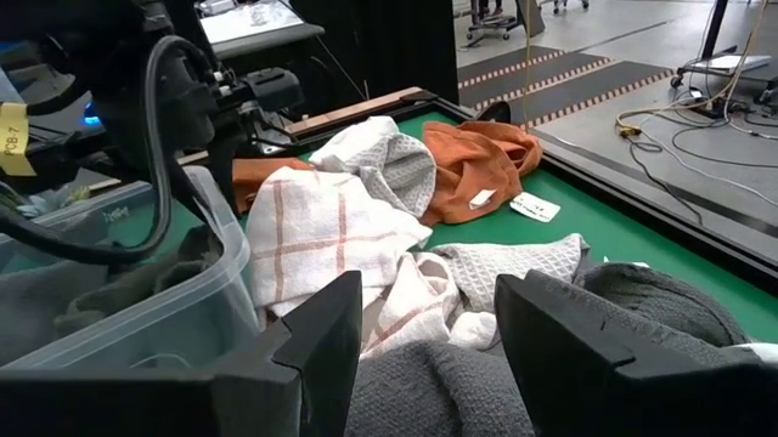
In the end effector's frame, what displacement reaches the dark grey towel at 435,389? To get to the dark grey towel at 435,389: 0.6cm right, 6.5cm down and 3.0cm forward.
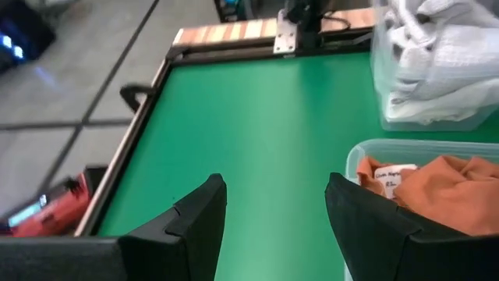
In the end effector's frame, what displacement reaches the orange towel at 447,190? To get to the orange towel at 447,190: 16.6cm right, 6.1cm down and 10.0cm forward.
